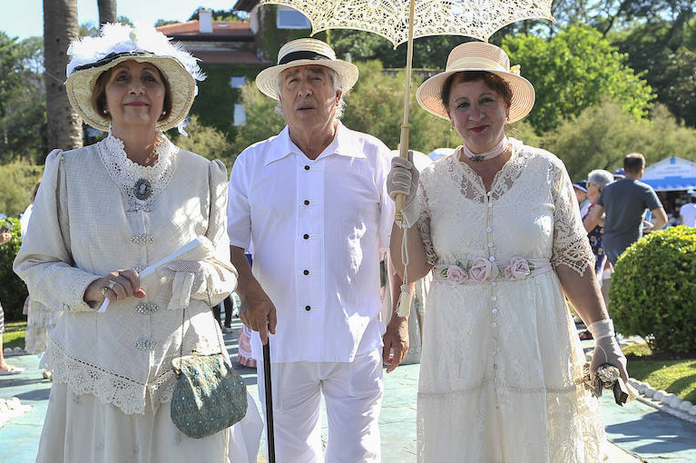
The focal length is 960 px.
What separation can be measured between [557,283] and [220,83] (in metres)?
49.0

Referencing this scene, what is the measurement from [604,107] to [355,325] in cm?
4541

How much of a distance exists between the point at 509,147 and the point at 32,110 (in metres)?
58.5

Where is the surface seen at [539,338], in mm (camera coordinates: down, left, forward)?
(393, -702, 3540)

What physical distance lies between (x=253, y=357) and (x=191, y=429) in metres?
1.48

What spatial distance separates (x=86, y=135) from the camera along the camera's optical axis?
1796 centimetres

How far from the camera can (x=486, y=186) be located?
370cm

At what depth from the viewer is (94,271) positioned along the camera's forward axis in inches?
128

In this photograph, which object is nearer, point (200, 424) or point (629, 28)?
point (200, 424)

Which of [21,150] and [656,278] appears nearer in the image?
[656,278]

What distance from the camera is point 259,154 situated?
4.18 metres

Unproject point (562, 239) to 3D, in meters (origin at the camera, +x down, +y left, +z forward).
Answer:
(0.03, -0.80, 3.65)

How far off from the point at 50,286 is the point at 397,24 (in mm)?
2042

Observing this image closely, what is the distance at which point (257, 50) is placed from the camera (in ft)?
178

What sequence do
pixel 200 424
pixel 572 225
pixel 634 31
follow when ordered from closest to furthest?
pixel 200 424, pixel 572 225, pixel 634 31

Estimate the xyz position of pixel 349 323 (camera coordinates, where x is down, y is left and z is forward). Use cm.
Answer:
(38, -1, 390)

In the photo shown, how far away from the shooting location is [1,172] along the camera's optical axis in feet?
139

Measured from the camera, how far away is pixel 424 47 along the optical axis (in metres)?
54.4

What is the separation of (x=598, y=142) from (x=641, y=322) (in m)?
37.9

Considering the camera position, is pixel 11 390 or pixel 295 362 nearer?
pixel 295 362

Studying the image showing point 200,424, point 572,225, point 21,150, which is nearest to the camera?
point 200,424

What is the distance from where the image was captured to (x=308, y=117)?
4039 millimetres

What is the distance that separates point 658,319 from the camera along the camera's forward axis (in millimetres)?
9532
